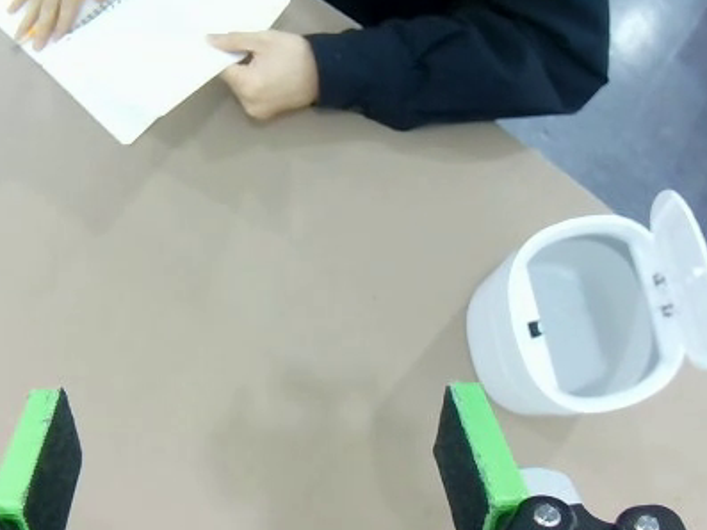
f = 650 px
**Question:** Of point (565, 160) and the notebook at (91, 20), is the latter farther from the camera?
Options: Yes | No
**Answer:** No

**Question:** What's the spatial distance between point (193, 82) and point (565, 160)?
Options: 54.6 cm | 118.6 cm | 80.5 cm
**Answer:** 118.6 cm

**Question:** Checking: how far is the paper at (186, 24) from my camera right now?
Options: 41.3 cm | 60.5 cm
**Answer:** 60.5 cm

